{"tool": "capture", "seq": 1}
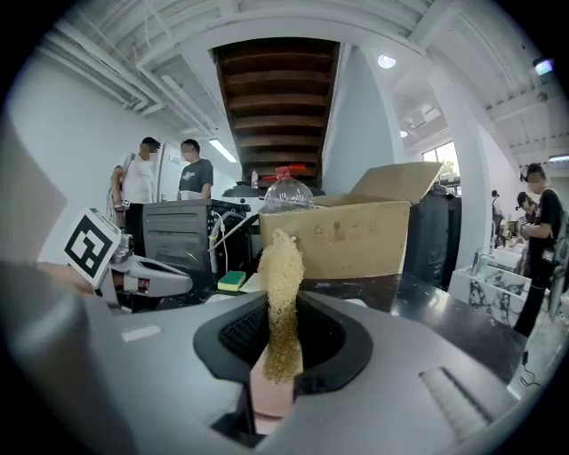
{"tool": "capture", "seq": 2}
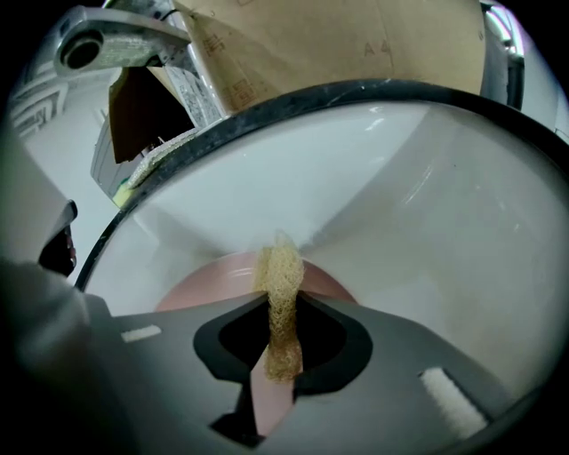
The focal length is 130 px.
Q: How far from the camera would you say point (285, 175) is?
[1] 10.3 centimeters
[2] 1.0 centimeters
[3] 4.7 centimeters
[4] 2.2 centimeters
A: [1]
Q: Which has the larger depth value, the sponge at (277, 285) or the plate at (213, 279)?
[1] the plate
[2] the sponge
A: [1]
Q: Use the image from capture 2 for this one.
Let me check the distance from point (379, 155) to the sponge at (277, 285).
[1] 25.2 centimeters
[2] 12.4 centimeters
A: [2]
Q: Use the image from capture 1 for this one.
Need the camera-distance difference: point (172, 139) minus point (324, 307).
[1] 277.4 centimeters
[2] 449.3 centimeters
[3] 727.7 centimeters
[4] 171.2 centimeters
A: [4]
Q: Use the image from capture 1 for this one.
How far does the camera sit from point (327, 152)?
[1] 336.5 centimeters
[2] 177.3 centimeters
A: [2]
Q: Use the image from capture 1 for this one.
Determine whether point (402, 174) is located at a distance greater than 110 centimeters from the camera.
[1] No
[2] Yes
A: [1]
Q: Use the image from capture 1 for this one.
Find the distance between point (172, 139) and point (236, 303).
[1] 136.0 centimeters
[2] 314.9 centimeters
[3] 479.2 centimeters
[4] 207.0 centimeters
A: [2]
